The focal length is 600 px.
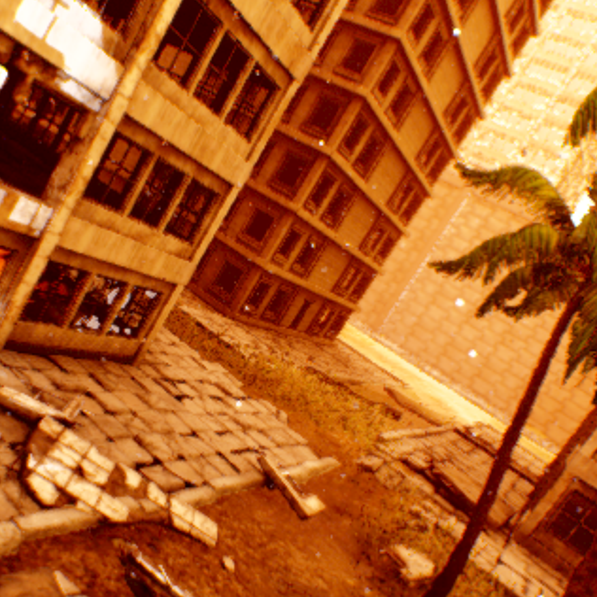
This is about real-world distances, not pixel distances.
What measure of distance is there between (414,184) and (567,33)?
47399mm

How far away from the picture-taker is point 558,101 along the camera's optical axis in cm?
7567

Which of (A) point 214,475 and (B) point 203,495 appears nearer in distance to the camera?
(B) point 203,495

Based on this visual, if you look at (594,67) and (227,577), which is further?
(594,67)

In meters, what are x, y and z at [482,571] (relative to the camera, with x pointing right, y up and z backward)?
(4.45, -6.79, -15.13)

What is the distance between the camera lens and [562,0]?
77.5 meters

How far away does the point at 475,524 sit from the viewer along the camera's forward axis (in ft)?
34.3

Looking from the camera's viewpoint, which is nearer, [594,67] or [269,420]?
[269,420]

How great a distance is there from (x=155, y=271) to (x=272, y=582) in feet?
26.8

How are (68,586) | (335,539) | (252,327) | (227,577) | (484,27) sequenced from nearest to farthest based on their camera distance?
(68,586) → (227,577) → (335,539) → (252,327) → (484,27)

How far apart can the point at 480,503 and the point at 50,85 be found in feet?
34.0

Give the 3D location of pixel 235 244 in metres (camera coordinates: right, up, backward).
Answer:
(-3.45, 2.69, -31.47)

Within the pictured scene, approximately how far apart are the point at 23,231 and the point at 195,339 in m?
12.0

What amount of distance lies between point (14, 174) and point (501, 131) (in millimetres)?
72001

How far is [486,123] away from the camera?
256 ft

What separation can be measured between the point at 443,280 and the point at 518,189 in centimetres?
5718

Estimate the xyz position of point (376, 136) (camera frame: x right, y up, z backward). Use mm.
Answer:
(3870, 8378, -33598)

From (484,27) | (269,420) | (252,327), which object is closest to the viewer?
(269,420)

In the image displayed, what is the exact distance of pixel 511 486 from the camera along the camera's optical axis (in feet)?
95.0

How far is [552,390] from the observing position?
6172 centimetres

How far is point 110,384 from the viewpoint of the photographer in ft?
46.2

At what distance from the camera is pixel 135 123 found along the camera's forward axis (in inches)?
491

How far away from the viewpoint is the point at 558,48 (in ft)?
252
